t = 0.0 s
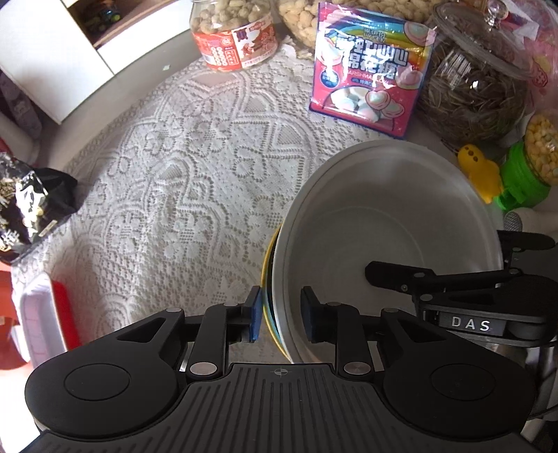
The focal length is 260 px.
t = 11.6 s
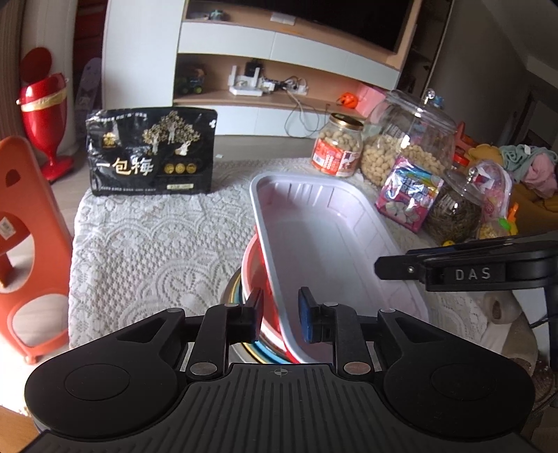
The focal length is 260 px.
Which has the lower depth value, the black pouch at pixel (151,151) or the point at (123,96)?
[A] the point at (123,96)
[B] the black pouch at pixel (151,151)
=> [B]
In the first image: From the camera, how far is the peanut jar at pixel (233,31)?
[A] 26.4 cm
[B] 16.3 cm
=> [A]
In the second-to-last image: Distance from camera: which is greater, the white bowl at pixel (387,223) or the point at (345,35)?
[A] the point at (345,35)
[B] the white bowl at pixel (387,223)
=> [A]
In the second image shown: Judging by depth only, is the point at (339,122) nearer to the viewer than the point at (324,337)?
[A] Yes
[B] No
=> [B]
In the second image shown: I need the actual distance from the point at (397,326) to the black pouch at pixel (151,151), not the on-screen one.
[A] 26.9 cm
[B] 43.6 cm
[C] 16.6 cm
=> [B]
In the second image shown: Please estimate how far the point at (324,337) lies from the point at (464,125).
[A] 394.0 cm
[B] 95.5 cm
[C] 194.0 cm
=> [A]
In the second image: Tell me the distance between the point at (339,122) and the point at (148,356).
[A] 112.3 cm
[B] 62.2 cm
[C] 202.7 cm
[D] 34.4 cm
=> [B]
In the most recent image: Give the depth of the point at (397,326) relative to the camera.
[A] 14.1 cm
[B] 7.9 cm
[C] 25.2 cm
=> [B]
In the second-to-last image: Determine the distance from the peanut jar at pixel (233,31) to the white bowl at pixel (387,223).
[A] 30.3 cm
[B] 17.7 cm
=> [A]
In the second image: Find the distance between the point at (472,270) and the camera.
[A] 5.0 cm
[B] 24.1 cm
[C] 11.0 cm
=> [C]
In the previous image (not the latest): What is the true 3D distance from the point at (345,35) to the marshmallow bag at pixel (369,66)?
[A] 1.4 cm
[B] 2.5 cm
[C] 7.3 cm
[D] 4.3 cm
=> [D]
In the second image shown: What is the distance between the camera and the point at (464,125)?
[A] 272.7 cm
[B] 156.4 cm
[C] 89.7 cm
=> [A]
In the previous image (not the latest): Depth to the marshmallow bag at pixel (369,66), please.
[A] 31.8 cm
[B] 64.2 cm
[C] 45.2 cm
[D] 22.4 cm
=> [D]
